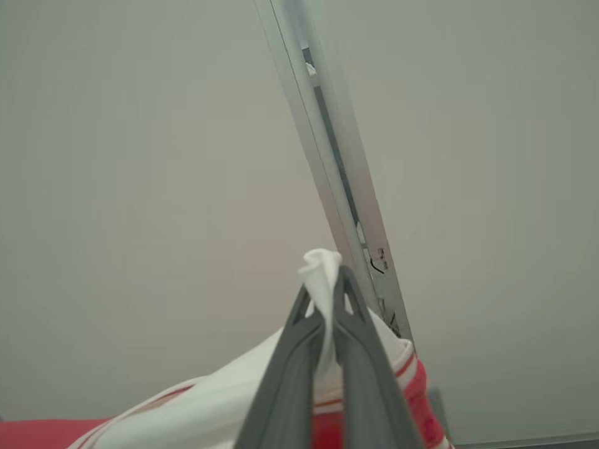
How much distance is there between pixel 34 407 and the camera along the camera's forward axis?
0.835 metres

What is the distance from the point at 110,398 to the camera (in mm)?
726

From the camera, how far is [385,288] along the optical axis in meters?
0.466

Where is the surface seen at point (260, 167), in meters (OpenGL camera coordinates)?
(-0.059, 0.086, -0.481)

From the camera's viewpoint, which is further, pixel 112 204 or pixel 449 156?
pixel 112 204

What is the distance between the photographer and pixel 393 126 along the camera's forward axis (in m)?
0.415

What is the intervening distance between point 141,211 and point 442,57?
1.705 feet

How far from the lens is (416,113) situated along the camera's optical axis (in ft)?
1.314

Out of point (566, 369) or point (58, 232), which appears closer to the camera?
point (566, 369)

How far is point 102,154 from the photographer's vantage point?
0.557 meters

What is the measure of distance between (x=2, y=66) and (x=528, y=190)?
791 mm

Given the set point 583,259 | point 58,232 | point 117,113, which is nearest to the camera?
point 583,259

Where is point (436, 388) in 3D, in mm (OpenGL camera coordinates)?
(232, -280, -486)

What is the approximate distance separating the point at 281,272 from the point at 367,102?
288 millimetres

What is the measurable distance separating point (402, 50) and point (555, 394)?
1.805 feet

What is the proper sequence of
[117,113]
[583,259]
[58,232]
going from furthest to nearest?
[58,232]
[117,113]
[583,259]

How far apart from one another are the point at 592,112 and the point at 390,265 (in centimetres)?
30.7

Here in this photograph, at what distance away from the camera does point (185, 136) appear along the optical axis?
50.4 centimetres

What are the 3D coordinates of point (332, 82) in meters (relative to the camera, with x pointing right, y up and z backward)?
(0.045, 0.191, -0.425)

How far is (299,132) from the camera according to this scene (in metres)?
0.451

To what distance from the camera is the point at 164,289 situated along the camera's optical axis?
0.595 m

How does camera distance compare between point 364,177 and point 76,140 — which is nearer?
point 364,177

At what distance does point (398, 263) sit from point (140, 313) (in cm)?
51.3
